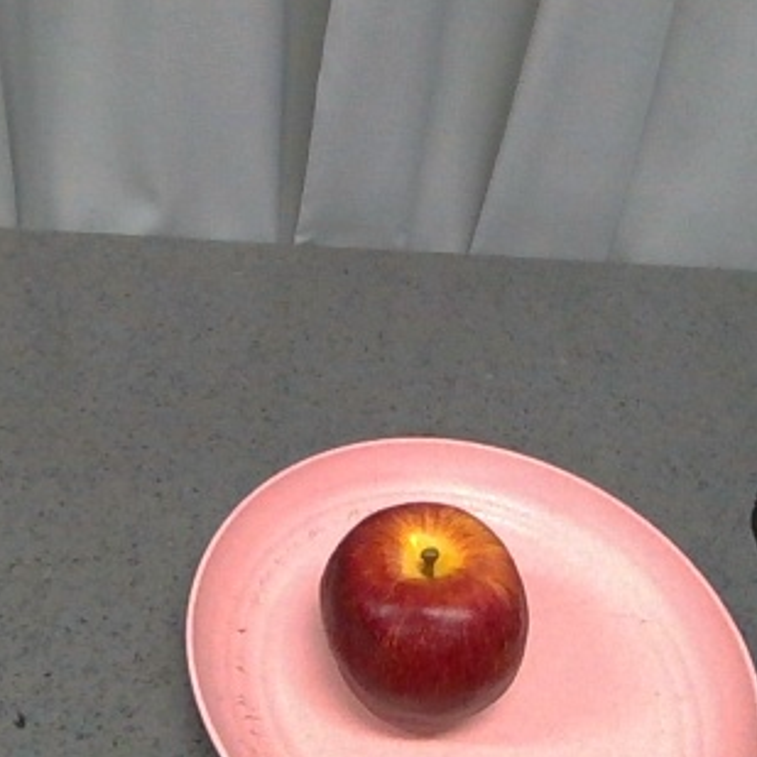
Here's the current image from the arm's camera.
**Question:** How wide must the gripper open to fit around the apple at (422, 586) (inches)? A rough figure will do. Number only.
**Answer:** 3

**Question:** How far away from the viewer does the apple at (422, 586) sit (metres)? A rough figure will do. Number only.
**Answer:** 0.35

